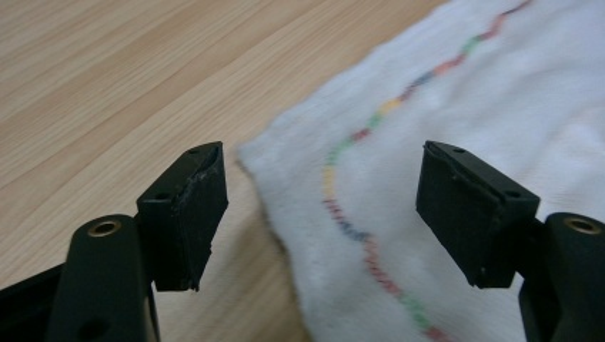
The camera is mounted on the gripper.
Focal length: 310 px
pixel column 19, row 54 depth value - 0.152 m
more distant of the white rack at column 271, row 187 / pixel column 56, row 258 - White rack not visible
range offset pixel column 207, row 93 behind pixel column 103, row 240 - 0.079 m
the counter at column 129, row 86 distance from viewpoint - 0.144 m
